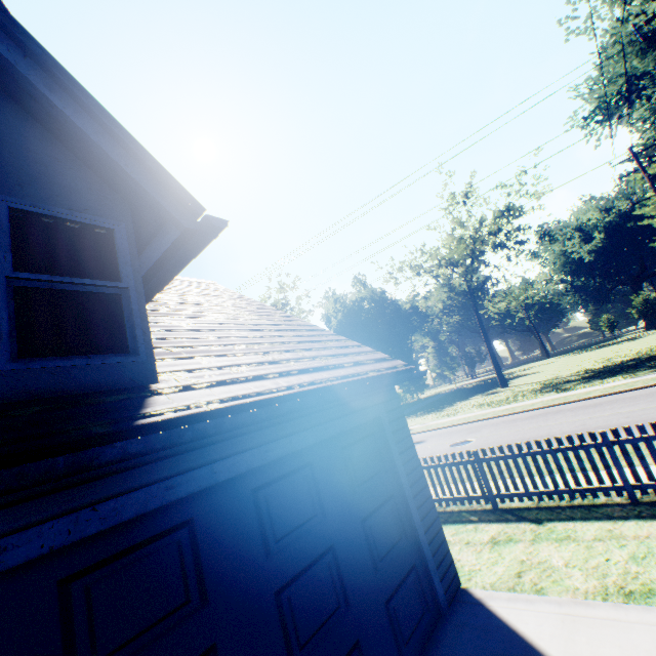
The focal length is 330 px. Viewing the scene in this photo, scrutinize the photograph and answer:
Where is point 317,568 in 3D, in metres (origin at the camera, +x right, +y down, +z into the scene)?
(-0.11, 2.51, 3.43)

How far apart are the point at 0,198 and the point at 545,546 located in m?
8.39

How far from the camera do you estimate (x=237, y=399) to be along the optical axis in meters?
3.17

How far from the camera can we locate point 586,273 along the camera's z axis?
214 ft

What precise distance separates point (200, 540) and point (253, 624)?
2.85 feet

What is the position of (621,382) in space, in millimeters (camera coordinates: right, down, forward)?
(15486, 2892, 17297)

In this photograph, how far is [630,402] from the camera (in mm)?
13156

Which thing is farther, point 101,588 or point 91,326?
point 91,326

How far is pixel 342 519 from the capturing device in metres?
3.93

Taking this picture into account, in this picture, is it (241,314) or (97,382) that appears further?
(241,314)

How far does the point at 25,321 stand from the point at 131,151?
5.87 ft

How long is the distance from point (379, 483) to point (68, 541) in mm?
3638

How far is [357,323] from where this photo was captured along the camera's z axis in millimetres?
59156

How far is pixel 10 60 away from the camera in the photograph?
8.63 feet

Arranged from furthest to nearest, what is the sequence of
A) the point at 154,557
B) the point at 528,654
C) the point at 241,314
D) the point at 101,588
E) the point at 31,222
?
the point at 241,314
the point at 528,654
the point at 31,222
the point at 154,557
the point at 101,588

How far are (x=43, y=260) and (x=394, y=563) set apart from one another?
5185 mm

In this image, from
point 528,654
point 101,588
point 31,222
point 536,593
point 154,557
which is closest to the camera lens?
point 101,588

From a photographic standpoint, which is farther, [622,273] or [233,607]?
[622,273]

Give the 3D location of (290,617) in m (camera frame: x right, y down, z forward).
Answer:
(-0.35, 2.67, 3.03)

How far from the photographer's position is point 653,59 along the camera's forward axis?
26.8 metres

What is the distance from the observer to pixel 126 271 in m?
3.24

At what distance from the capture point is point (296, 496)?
3564 millimetres

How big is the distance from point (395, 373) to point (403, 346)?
61.8m
